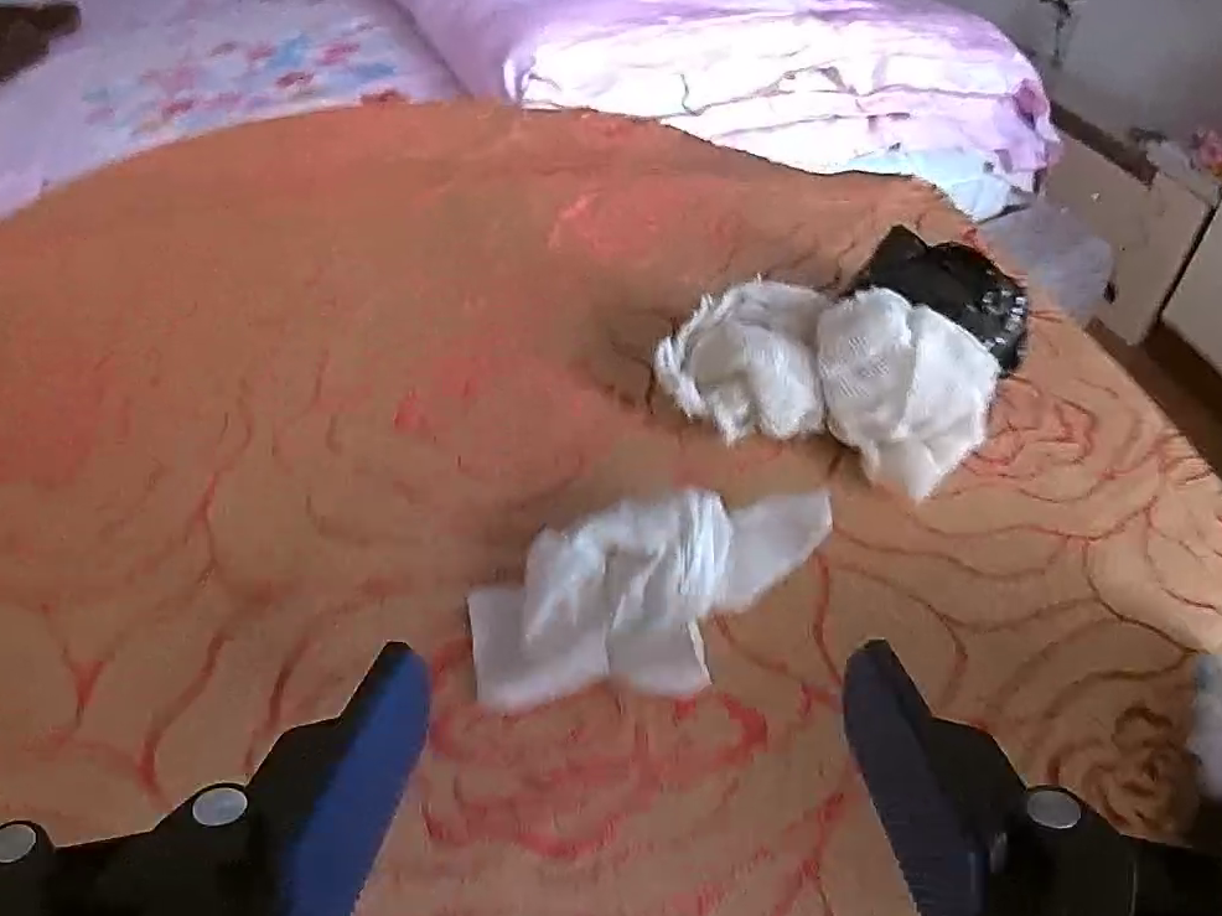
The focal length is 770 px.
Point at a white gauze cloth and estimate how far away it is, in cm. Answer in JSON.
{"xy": [614, 596], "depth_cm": 16.0}
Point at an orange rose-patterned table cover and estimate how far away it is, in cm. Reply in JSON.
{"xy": [83, 507], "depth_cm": 16.4}
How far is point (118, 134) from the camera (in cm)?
65.1
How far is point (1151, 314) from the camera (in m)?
1.370
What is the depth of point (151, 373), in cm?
20.1
